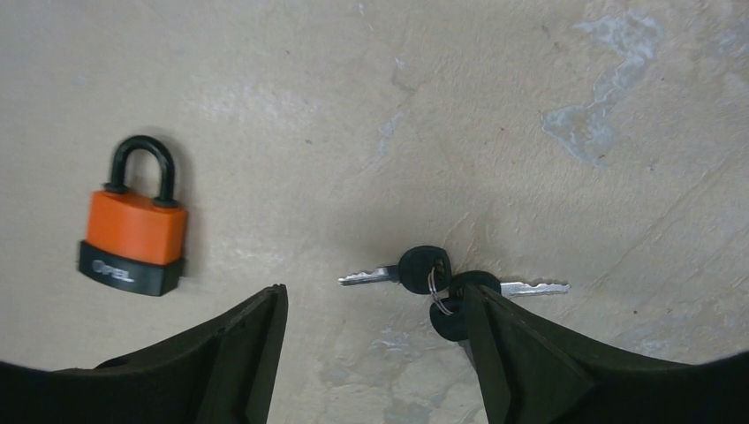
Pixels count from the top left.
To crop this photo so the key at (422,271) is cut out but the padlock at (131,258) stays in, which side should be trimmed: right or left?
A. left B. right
B
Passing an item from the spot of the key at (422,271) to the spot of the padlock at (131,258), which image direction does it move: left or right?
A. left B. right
A
